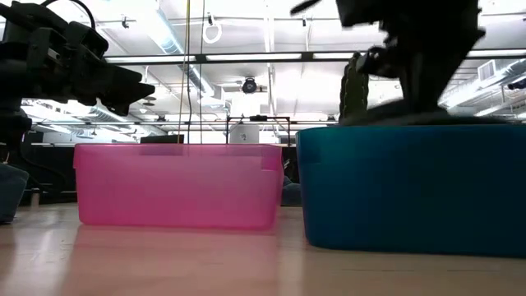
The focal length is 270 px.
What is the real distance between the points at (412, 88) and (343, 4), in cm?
9.8
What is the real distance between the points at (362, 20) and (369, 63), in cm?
8.4
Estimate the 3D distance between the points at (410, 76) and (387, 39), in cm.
5.1
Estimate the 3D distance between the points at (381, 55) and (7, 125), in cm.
52.7
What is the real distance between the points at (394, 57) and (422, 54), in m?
0.032
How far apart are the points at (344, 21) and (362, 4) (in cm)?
2.2
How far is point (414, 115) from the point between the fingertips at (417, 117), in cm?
0.6
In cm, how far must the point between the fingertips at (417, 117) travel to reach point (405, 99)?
2.1
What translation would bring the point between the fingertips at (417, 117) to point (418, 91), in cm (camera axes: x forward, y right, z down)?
-0.8, -0.4, -2.2
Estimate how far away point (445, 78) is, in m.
0.229
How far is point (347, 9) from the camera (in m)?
0.240
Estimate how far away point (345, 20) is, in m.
0.249
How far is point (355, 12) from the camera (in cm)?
24.3
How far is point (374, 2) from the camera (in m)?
0.231
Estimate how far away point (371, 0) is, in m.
0.228
